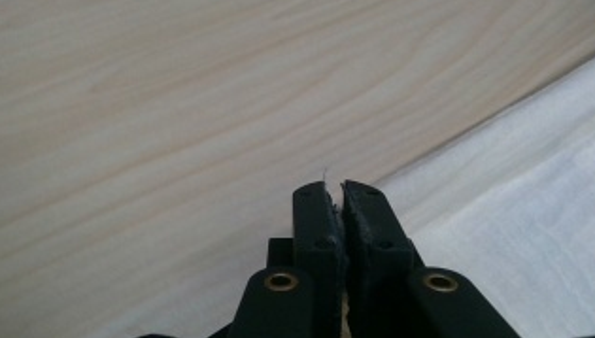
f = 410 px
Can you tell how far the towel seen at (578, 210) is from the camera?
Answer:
Roughly 6.3 in
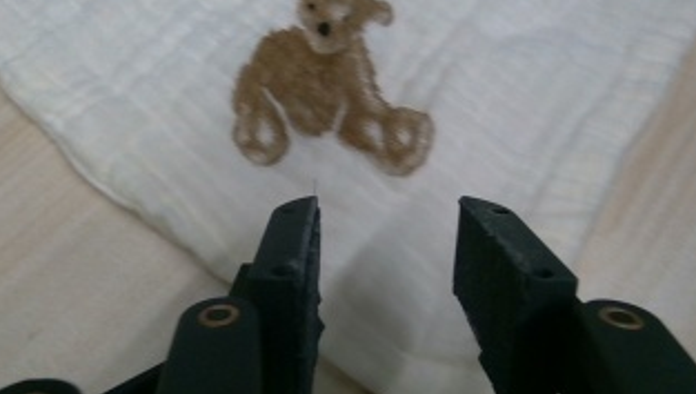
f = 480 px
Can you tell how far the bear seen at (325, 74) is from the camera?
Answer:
Roughly 6.2 in
